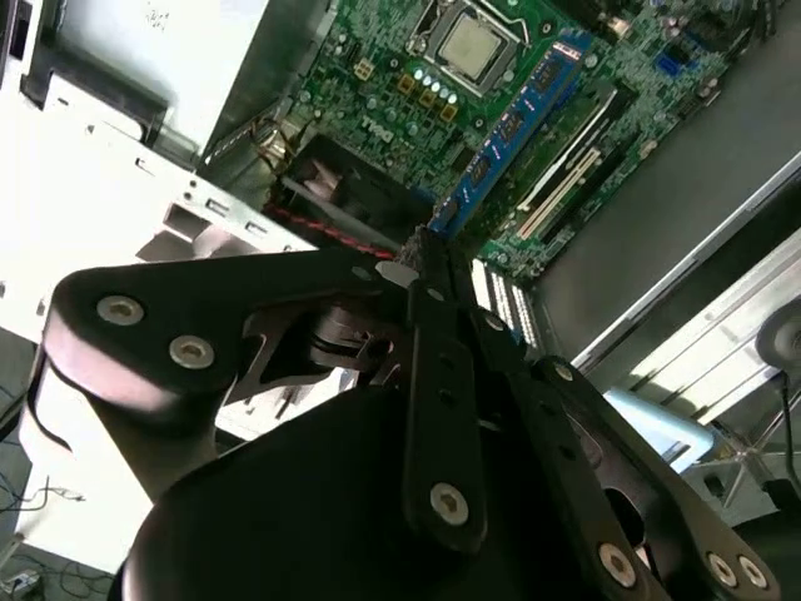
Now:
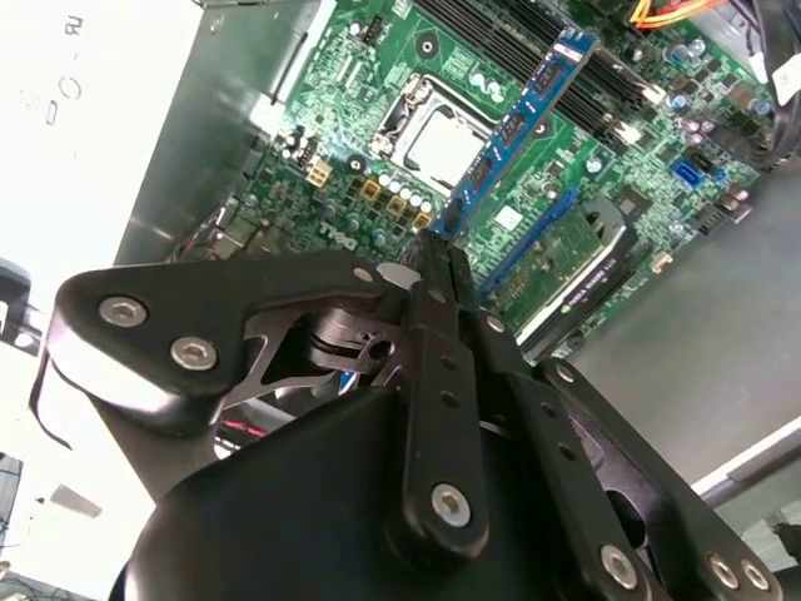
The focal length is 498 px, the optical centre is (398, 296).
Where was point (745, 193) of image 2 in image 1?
[715, 80]
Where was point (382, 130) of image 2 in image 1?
[417, 31]
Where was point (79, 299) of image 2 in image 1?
on the gripper
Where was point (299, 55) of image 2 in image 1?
out of view
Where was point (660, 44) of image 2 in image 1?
out of view
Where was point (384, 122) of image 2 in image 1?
[419, 23]
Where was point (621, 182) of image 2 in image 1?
[613, 76]
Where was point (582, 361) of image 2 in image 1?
[580, 246]
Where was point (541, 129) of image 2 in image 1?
[547, 29]
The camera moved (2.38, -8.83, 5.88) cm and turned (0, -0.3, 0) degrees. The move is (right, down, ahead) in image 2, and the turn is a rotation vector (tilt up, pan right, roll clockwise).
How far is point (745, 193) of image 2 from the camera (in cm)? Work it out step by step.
In image 1: (715, 80)
Lens distortion: small
With the camera's turn undone = (715, 80) rotated by (0, 0.3, 0) degrees = (719, 79)
Shift in y = 79 − 193 = -114 px
Pixels from centre = 79 − 296 = -217 px
Depth = (focal length × move down − pixels from centre × move ahead) / shift = (498 × (-8.83) − (-217) × 5.88) / (-114) = (-4397.34 − (-1275.96)) / (-114) = -3121.38 / (-114) = 27.4 cm
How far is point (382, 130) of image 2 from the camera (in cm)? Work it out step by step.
In image 1: (417, 31)
Lens distortion: small
With the camera's turn undone = (417, 31) rotated by (0, 0.3, 0) degrees = (420, 31)
Shift in y = 31 − 130 = -99 px
Pixels from centre = 31 − 296 = -265 px
Depth = (focal length × move down − pixels from centre × move ahead) / shift = (498 × (-8.83) − (-265) × 5.88) / (-99) = (-4397.34 − (-1558.2)) / (-99) = -2839.14 / (-99) = 28.7 cm
